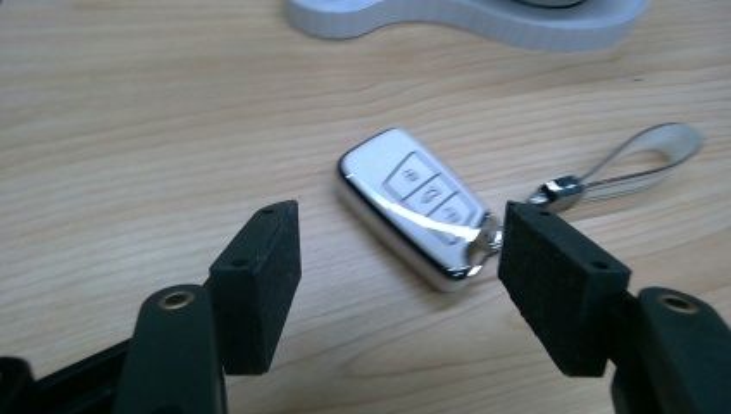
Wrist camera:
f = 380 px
- Planning a pinch grasp: is the white car key fob narrower than the 1.9 centimeters finger gap?
(a) No
(b) Yes
- (a)
- how big is the white car key fob lengthwise
(a) 9.1 centimeters
(b) 6.5 centimeters
- (b)
